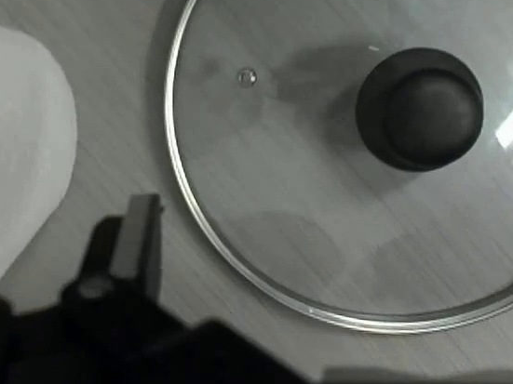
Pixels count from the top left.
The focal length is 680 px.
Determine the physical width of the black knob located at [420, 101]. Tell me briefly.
It measures about 0.055 m.
